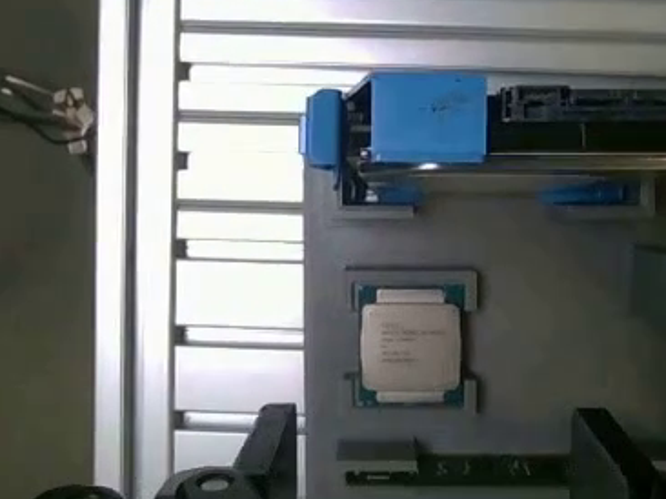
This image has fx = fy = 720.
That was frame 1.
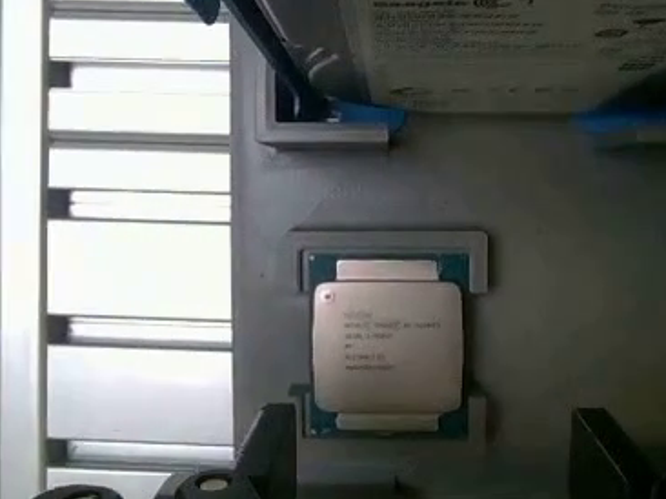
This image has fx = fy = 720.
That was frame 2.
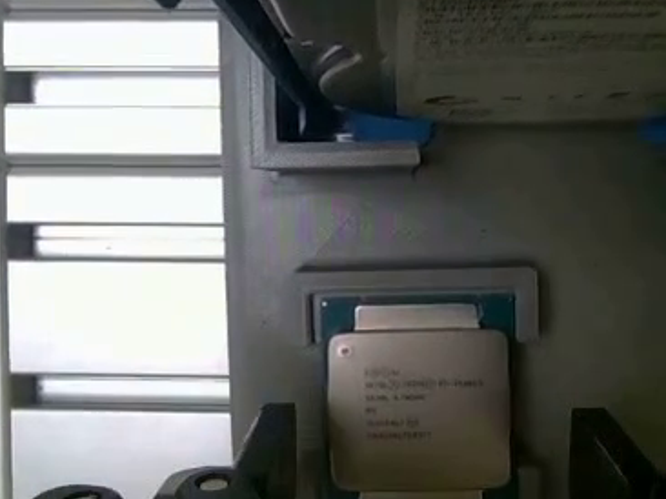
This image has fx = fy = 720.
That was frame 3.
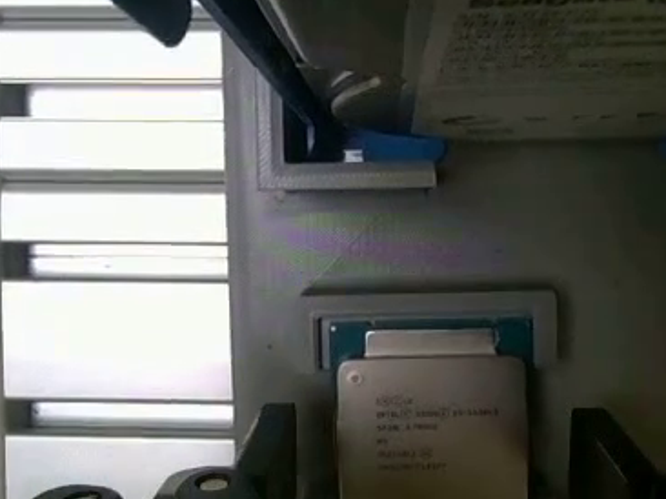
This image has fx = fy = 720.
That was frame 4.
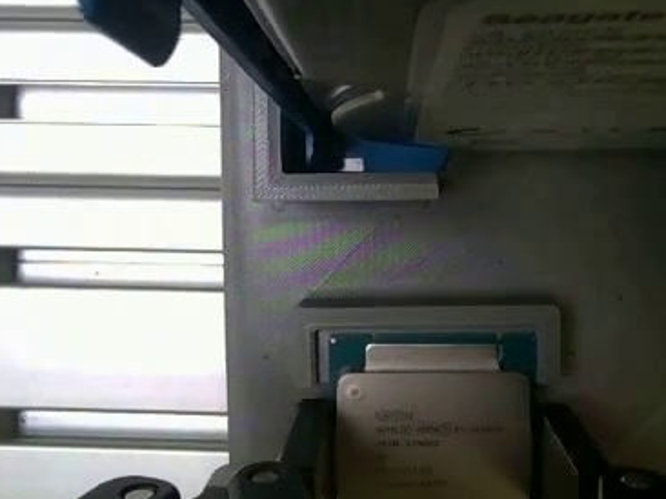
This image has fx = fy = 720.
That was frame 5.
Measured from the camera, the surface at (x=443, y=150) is 15.7 cm away.
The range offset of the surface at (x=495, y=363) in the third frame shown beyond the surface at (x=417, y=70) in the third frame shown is 6.1 cm.
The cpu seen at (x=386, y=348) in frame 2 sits 20.2 cm from the camera.
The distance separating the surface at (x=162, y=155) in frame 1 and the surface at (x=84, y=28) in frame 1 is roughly 91.3 cm.
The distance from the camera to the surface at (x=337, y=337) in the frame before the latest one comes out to 16.2 cm.
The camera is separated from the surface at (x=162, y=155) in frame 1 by 32.8 cm.
